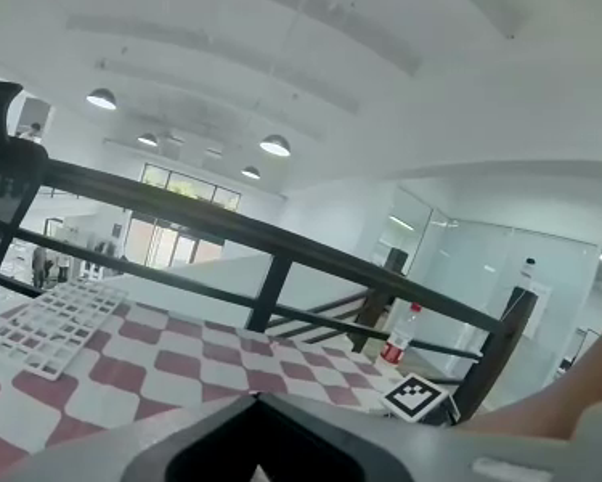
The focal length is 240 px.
- pixel [424, 90] z distance from camera: 2.99 m
- pixel [357, 314] z distance from camera: 2.83 m
- pixel [222, 71] z distance from camera: 3.93 m
- pixel [445, 138] z distance from camera: 2.53 m
